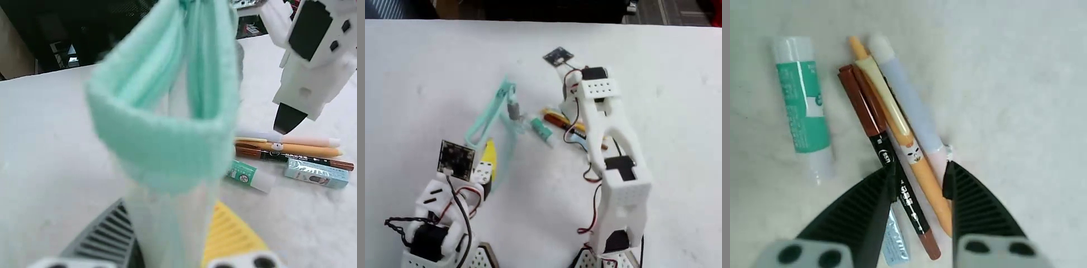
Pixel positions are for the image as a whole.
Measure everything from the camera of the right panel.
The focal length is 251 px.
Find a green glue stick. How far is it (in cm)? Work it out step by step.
Position in the image: (802, 106)
Edges: (790, 36), (819, 182)
Size in the image = sqrt((819 - 790)^2 + (182 - 36)^2) = 149 px
Physical size: about 8.4 cm
Distance from the camera = focal length * physical size / size in the image = 251 * 8.4 / 149 = 14.2 cm
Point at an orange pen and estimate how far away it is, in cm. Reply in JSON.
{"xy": [900, 137], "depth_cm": 15.1}
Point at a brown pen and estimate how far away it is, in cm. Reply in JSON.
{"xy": [877, 148], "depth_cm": 15.4}
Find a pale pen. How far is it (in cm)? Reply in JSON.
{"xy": [908, 109], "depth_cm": 15.5}
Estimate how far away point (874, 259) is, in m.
0.098
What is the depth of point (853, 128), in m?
0.158
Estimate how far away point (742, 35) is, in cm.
14.1
